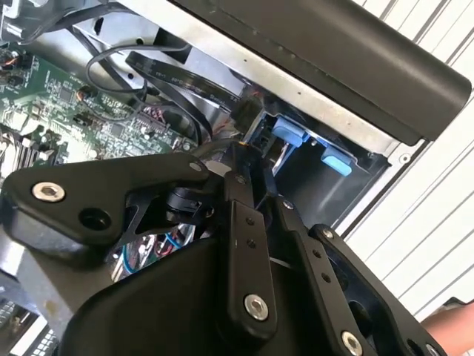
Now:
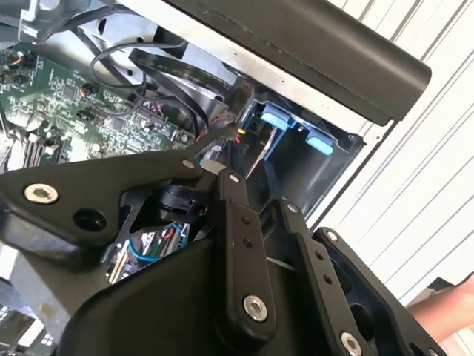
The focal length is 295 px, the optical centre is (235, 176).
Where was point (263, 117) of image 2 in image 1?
[274, 132]
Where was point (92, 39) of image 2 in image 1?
[90, 39]
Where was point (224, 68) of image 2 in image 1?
[232, 76]
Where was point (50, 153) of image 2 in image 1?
[45, 158]
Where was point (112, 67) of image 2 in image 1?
[112, 69]
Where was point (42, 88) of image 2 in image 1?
[38, 90]
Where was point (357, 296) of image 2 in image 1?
on the gripper
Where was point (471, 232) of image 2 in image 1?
out of view
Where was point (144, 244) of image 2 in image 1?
[142, 256]
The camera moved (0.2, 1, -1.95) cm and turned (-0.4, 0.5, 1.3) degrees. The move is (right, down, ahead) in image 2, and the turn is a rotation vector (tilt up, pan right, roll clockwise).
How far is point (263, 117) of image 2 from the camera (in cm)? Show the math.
Same point in image 1: (274, 132)
Lens distortion: small
Corrected for the turn = (274, 132) rotated by (0.4, -0.5, -1.3) degrees = (270, 129)
Disparity in y = 129 - 117 = 12 px
Pixels from centre = 129 - 176 = -47 px
Depth = (focal length * move down - pixels from centre * move ahead) / disparity = (295 * 1 - (-47) * (-1.95)) / 12 = (295 - 91.65) / 12 = 203.35 / 12 = 16.9 cm
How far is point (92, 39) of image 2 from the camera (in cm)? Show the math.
Same point in image 1: (90, 39)
Lens distortion: small
Corrected for the turn = (90, 39) rotated by (0.4, -0.5, -1.3) degrees = (83, 39)
Disparity in x = 83 - 92 = -9 px, too small to triangulate
Estimated depth ~ 29.3 cm
